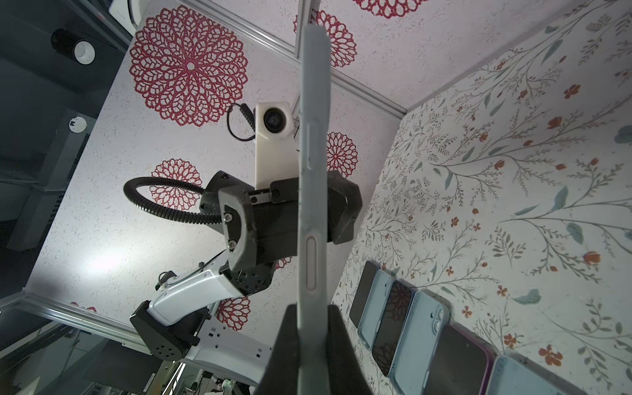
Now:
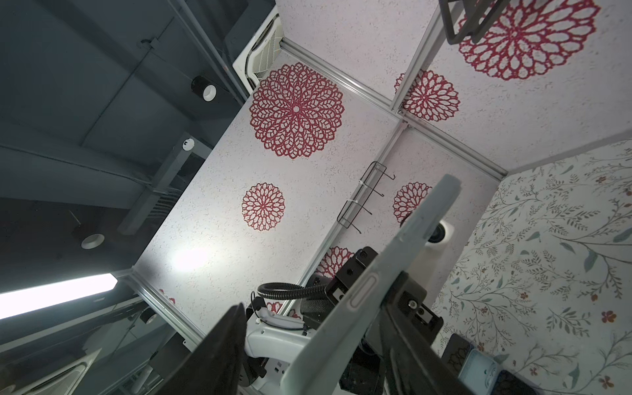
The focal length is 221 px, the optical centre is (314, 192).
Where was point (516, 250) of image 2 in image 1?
[408, 180]
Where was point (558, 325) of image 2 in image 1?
[428, 236]
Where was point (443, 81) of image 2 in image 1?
[337, 22]
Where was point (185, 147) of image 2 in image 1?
[73, 129]
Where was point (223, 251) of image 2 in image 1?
[140, 243]
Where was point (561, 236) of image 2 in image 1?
[434, 163]
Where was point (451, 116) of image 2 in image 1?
[352, 60]
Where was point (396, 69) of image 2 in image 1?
[290, 11]
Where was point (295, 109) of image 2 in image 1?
[190, 66]
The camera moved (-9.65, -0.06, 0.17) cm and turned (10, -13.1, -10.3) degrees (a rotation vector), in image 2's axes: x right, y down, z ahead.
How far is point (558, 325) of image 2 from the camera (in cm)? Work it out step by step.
Match in image 1: (428, 236)
Lens distortion: small, but non-square pixels can throw off triangulation
Depth by eye ~ 34.5 cm
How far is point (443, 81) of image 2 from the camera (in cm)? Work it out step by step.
Match in image 1: (337, 22)
Lens distortion: small, but non-square pixels can throw off triangulation
Depth by eye ~ 61.9 cm
